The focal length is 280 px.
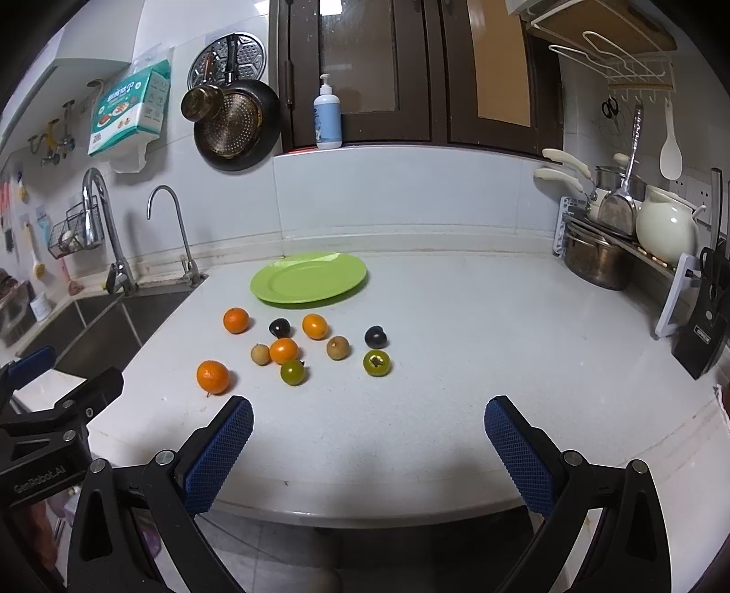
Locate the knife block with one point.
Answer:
(705,333)

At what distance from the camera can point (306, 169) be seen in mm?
556

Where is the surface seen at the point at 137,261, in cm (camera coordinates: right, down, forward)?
(-71.5, -16.2, 64.1)

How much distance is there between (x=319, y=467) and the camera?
21.2 centimetres

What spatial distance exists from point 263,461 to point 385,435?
115 millimetres

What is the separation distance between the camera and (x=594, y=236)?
0.450m

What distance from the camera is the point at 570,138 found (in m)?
0.506

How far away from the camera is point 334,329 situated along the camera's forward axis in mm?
388

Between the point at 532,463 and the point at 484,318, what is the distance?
1.169ft

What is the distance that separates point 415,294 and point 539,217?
447mm

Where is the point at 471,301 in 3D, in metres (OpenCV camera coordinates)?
(0.168, -0.020, 0.442)

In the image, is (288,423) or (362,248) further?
(362,248)

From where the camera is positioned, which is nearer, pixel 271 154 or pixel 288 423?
pixel 288 423

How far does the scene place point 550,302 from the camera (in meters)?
0.431

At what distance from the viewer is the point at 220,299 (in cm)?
48.3

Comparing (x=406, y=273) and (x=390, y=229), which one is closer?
(x=406, y=273)

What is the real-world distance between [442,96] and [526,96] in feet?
0.820

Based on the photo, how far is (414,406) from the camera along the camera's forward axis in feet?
0.881
